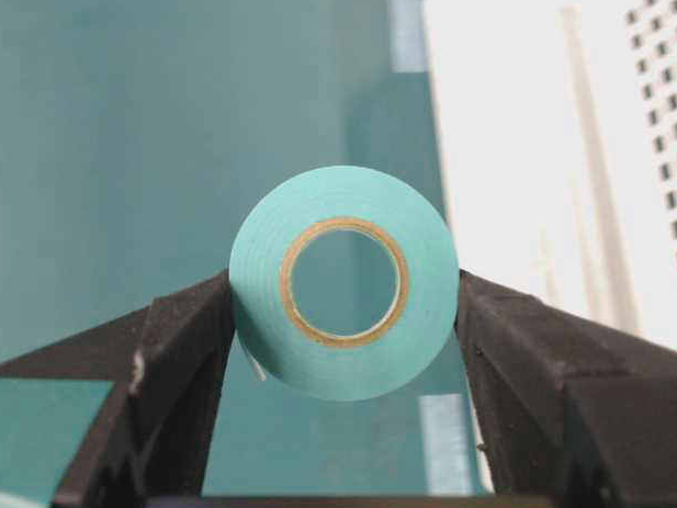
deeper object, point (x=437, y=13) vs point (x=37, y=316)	Point (x=437, y=13)
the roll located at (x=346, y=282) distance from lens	343 millimeters
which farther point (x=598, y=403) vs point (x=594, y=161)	Point (x=594, y=161)
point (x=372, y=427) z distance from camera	322 millimeters
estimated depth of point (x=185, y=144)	352 millimeters
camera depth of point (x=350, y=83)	380 millimeters
